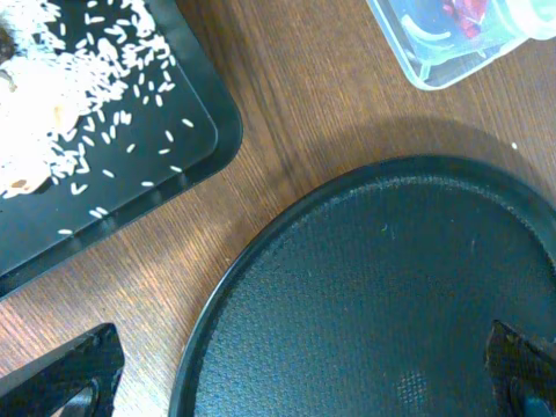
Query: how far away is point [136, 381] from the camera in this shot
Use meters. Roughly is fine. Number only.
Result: 0.24
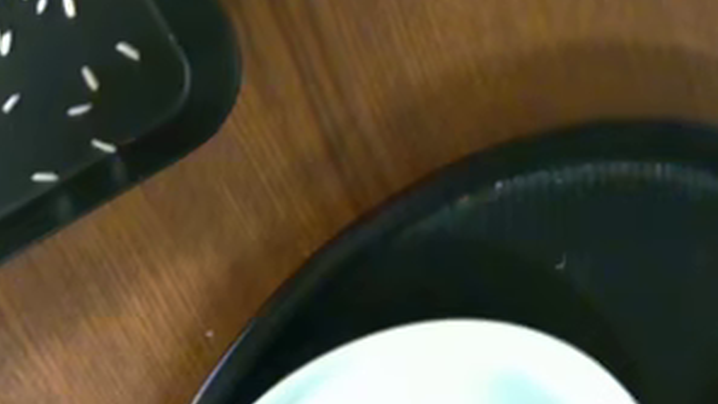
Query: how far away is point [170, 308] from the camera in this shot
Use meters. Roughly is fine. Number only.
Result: 0.24
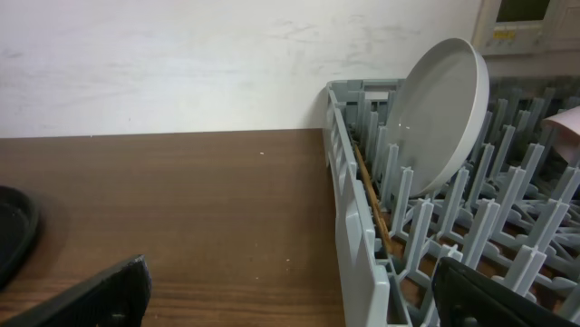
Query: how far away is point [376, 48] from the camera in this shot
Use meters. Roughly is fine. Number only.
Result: 0.55
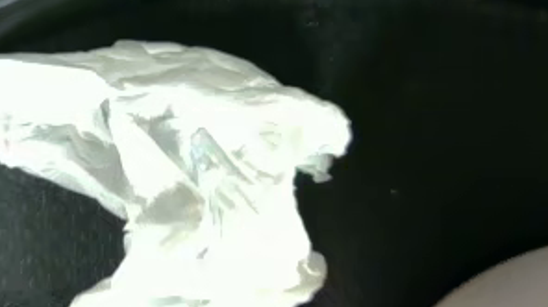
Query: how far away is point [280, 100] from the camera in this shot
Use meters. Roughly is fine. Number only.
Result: 0.12
